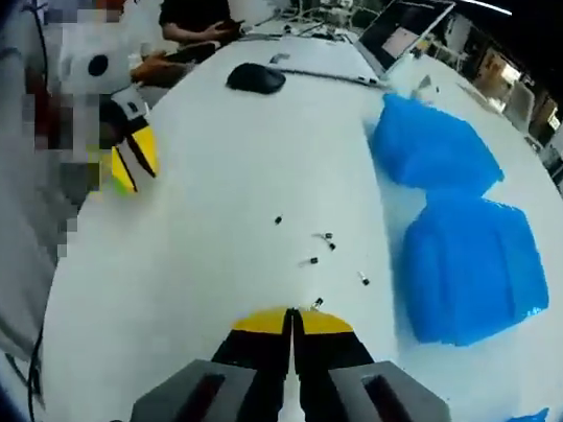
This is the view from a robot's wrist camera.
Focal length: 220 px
[request] which is nearer, the spot at column 181, row 89 or the spot at column 273, row 213
[reply] The spot at column 273, row 213.
[request] In this image, which is closer: the spot at column 413, row 116 or the spot at column 226, row 217?
[reply] The spot at column 226, row 217.
[request] What's the distance to the spot at column 132, row 159 from the camera position, in cm?
[reply] About 22.4 cm.
[request] I need the actual distance from the spot at column 181, row 89 to the spot at column 226, row 217, not the on-screen one. I need it in cm.
[reply] About 30.0 cm.
[request] The spot at column 236, row 303: more than 6.1 cm from the lens or not? Write 1 for yes and 0 for no.
[reply] 1
